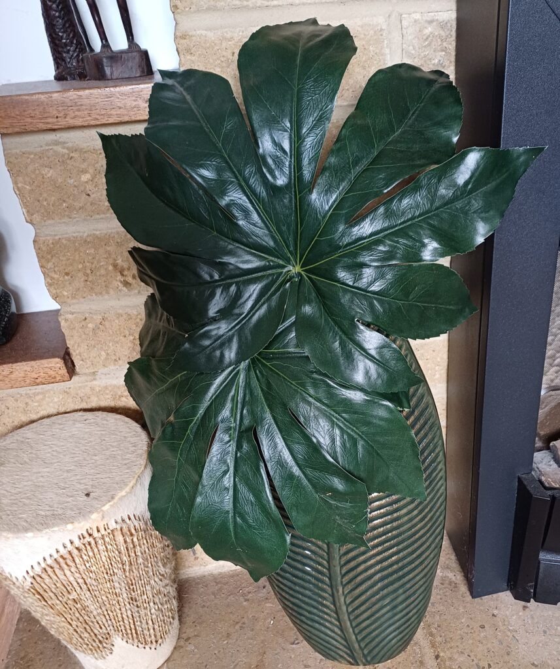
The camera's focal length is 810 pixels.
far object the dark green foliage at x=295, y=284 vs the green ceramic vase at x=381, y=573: the green ceramic vase
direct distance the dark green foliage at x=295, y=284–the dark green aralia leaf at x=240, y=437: 15.8 cm
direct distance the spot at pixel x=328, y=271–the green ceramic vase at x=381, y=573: 35.7 cm
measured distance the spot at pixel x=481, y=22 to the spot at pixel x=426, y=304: 30.9 cm
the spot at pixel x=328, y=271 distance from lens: 75.5 cm
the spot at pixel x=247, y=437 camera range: 78.7 cm
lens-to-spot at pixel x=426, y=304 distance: 72.8 cm
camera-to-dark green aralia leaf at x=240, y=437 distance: 78.6 cm
